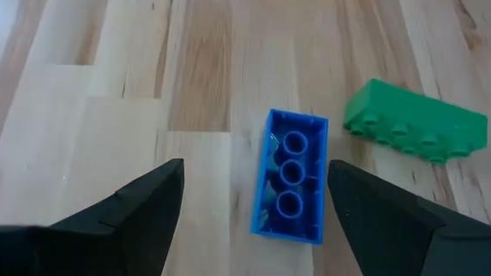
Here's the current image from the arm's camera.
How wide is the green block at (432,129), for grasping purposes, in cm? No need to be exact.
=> ~3cm
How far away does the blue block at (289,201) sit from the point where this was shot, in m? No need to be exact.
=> ~0.14m
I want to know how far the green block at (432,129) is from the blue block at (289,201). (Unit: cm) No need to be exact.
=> ~8cm
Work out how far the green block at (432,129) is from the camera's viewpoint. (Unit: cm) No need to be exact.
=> ~14cm
